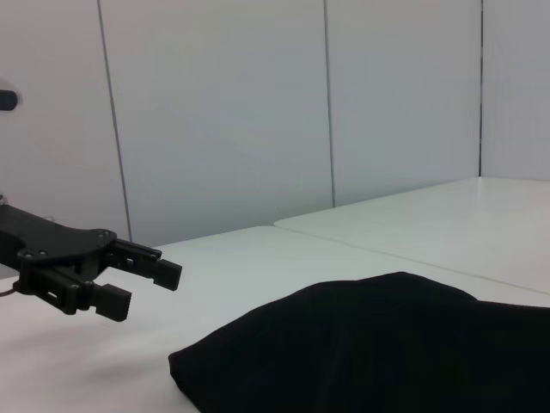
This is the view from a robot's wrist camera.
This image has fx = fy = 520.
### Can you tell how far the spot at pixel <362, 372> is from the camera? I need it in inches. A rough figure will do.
15

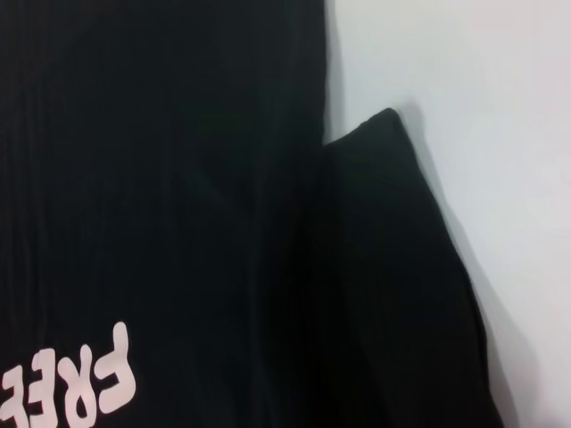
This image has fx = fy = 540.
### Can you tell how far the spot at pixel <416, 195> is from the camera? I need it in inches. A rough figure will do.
8

